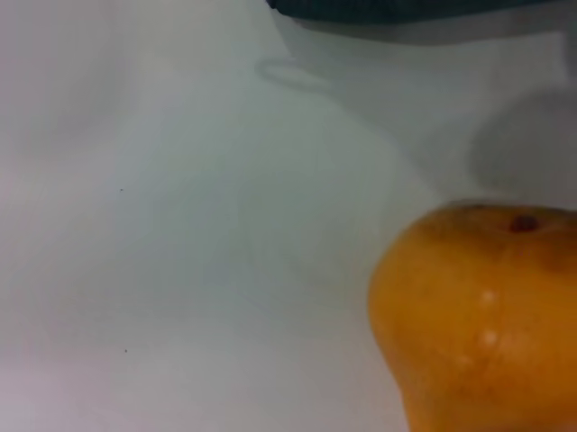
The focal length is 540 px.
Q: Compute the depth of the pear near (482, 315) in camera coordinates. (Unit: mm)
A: 133 mm
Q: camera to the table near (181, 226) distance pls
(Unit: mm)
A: 206 mm
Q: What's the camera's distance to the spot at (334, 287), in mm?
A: 200 mm
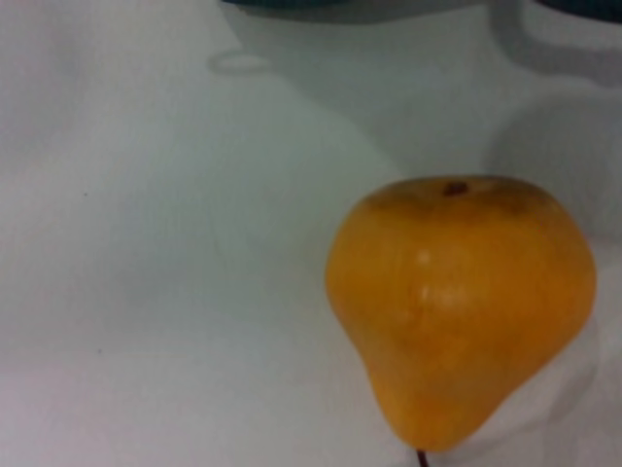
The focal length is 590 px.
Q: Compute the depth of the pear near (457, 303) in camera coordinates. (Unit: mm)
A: 152 mm
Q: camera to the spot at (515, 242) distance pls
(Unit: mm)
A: 154 mm
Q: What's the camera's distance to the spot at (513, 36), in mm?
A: 222 mm
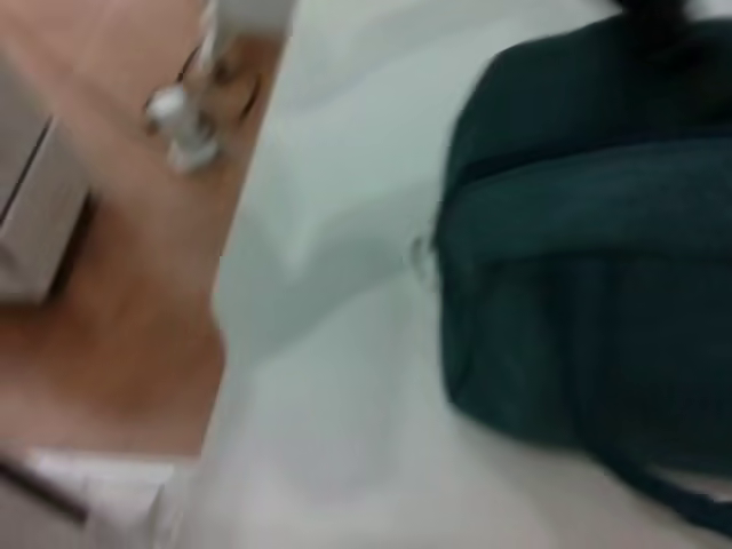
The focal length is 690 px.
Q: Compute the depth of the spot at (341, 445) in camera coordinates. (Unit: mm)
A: 398 mm
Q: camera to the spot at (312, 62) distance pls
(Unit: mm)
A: 591 mm
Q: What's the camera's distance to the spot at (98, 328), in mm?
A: 1466 mm
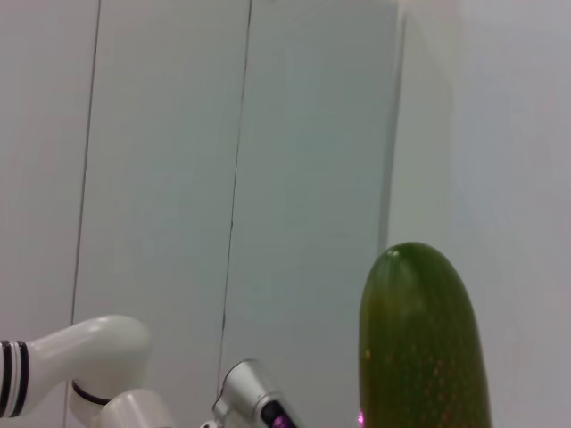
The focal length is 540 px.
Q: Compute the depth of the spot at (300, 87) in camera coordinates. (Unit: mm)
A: 1382 mm
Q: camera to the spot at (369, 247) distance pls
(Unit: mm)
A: 1368 mm
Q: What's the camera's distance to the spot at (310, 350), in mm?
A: 1372 mm
